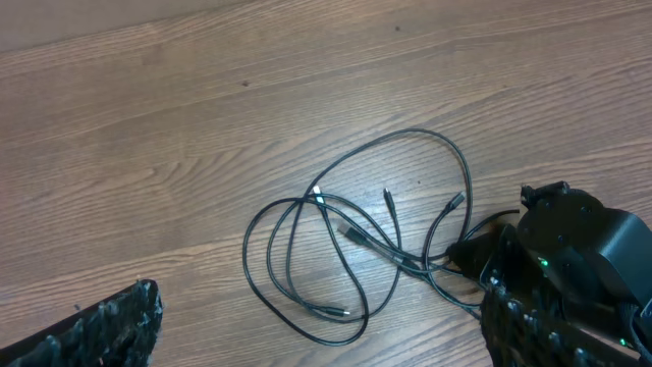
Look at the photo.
Operator: In three-dimensional space, how far apart are the surface at 189,296 and the surface at 138,148 (metres)? Reply in plain English.
Robot: distance from the surface at 189,296 to the surface at 138,148 is roughly 0.229 m
Operator: depth from camera for the surface at 49,241
Answer in metres. Reply in plain English.
Robot: The surface at 49,241 lies at roughly 0.451 m from the camera.
Operator: is the camera less than 1 m away from the surface at 273,21
Robot: yes
Operator: Depth estimate for the surface at 138,148, please. Answer in metres. Reply in plain English.
Robot: The distance between the camera and the surface at 138,148 comes out to 0.484 m.
Operator: Can you measure the surface at 273,21 to the surface at 49,241 (metres)? Reply in plain English.
Robot: Going straight from the surface at 273,21 to the surface at 49,241 covers 0.460 m.
